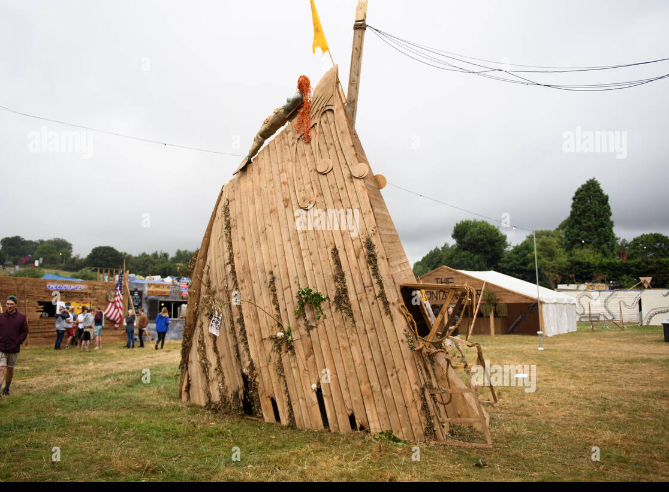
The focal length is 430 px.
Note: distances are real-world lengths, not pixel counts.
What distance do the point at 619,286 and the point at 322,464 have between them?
57180mm

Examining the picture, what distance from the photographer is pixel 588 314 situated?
133ft

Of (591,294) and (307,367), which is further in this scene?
(591,294)

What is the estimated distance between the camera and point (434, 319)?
7111 mm

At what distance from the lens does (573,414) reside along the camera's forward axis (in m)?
7.43

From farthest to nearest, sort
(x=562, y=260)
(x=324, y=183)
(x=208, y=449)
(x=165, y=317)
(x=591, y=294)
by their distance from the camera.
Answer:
(x=562, y=260) → (x=591, y=294) → (x=165, y=317) → (x=324, y=183) → (x=208, y=449)

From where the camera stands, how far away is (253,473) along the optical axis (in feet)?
14.6

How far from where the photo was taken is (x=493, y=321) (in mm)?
26756

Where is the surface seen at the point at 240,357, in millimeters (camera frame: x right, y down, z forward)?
(-1486, 1762, 6725)

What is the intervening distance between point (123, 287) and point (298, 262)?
1818 cm

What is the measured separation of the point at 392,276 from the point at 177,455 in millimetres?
3418

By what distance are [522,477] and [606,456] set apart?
1589 mm

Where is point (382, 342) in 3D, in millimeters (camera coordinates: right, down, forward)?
(622, 1267, 5623)

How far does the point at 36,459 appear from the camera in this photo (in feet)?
15.1

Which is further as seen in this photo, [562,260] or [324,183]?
[562,260]

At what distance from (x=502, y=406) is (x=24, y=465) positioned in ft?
24.6

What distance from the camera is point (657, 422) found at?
679 centimetres

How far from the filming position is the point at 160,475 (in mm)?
4314

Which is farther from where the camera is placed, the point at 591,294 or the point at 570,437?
the point at 591,294

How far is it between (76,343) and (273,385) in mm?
15974

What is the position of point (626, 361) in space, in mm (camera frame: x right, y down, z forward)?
(9298, 3694, 13812)

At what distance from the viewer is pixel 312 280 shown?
6.15m

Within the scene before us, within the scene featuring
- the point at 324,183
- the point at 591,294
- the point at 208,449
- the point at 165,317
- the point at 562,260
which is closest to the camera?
the point at 208,449
